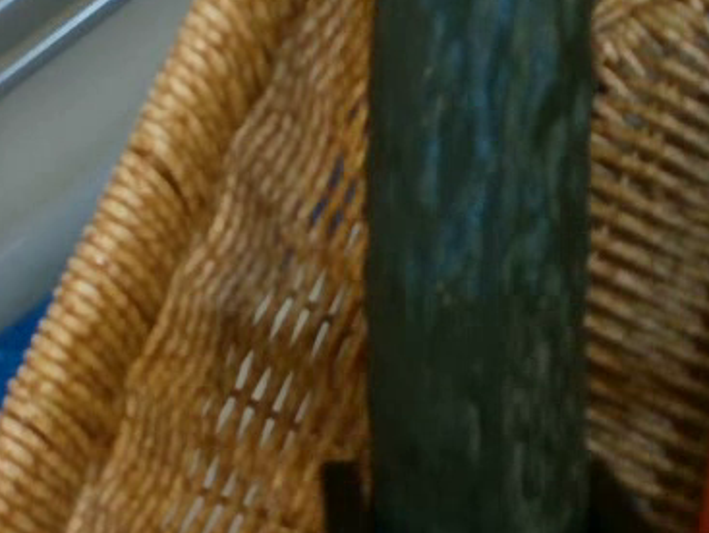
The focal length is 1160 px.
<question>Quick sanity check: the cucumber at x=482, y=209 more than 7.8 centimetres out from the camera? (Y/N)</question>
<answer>Y</answer>
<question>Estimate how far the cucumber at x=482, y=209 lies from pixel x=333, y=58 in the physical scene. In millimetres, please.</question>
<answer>84 millimetres</answer>
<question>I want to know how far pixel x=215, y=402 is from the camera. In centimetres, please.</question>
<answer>21.5 centimetres or so.</answer>
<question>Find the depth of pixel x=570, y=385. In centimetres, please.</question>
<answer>15.0 centimetres or so.</answer>
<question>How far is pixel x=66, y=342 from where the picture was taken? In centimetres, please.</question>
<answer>About 18.2 centimetres.</answer>
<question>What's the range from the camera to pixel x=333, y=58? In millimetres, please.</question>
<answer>218 millimetres or so.</answer>
